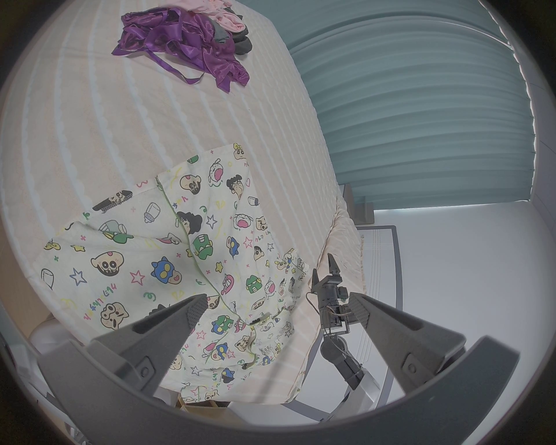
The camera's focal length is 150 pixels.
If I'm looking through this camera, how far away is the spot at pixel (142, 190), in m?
Close to 0.189 meters.
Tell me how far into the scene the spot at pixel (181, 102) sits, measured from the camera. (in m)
It's roughly 0.232 meters from the lens.
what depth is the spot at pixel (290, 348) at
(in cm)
Around 50.5 centimeters.
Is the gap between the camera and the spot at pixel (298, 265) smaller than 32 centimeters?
No.
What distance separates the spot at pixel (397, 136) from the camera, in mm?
Close to 950 millimeters.
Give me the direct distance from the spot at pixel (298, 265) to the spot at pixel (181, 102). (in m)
They're about 0.609 meters apart.
